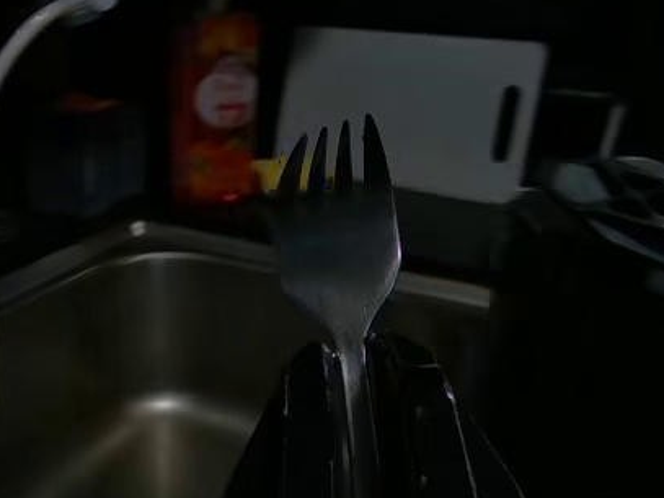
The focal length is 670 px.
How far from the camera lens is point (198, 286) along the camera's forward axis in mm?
646

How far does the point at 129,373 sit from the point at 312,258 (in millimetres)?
570

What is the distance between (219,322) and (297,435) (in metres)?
0.58

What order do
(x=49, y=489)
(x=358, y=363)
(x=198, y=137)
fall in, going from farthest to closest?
(x=198, y=137) > (x=49, y=489) > (x=358, y=363)

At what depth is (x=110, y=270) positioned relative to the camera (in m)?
0.61

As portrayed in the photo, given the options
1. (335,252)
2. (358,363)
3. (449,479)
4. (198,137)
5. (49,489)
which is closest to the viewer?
(449,479)

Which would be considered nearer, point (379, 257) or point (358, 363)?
point (358, 363)

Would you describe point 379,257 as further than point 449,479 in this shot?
Yes

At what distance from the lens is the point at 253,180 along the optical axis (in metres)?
0.73

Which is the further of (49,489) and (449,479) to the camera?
(49,489)

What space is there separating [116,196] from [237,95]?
16.5 cm

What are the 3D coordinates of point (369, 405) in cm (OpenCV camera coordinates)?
(0.5, 2.1, 9.1)

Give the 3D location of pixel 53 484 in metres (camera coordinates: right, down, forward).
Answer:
(-0.240, 0.202, 0.545)

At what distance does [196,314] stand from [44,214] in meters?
0.18

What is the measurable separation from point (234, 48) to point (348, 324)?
0.60 metres

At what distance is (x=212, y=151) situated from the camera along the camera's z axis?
67.9 centimetres

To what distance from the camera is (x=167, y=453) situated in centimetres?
62.8

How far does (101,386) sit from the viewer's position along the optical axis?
2.009 feet

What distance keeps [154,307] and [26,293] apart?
140 millimetres

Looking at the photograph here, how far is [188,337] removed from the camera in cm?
65.6

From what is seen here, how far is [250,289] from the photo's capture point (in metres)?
0.64

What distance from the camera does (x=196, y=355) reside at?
659 mm

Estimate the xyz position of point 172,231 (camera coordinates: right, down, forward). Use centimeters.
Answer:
(-16.5, -1.9, 66.8)
